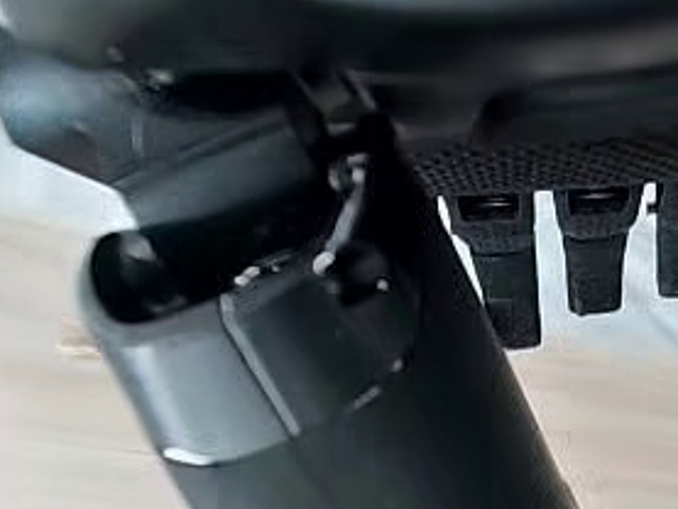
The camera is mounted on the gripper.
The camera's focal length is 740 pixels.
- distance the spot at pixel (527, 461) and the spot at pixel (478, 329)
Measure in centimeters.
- 1.4 centimetres
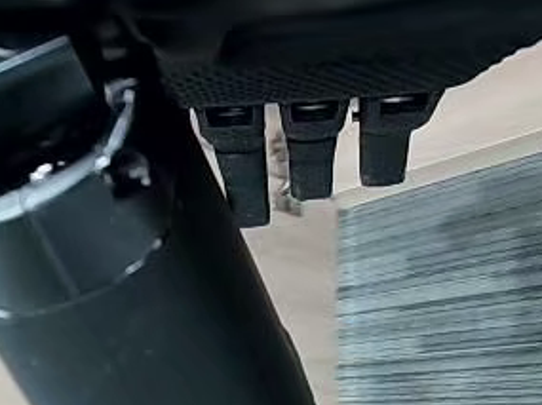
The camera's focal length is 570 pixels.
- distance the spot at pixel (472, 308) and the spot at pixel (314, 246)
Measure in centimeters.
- 20.1 centimetres
